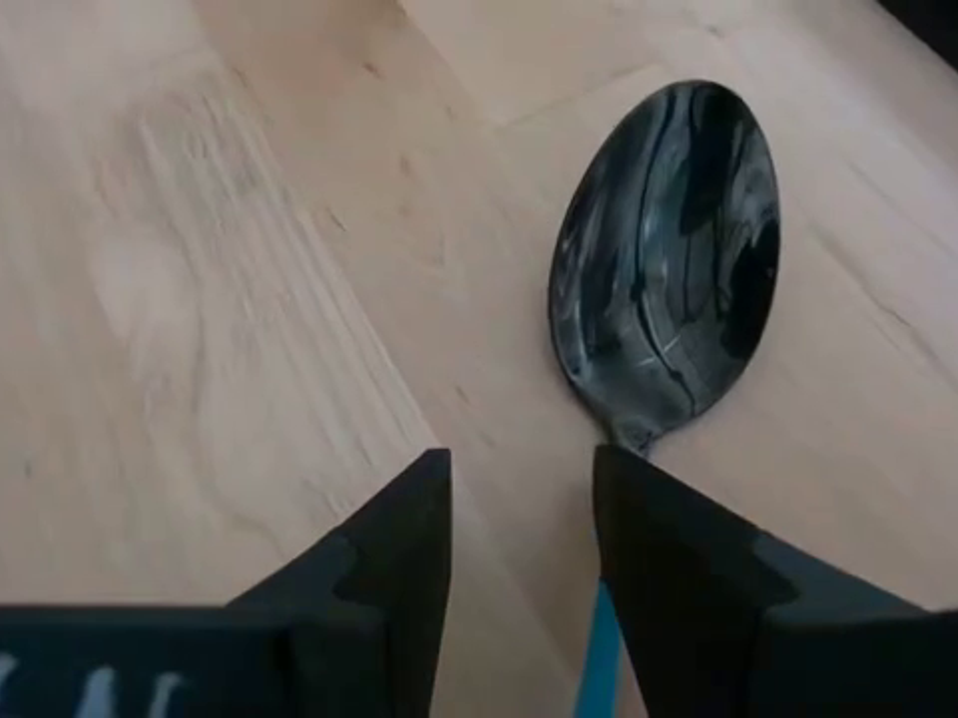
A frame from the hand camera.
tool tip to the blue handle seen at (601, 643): 2.9 centimetres
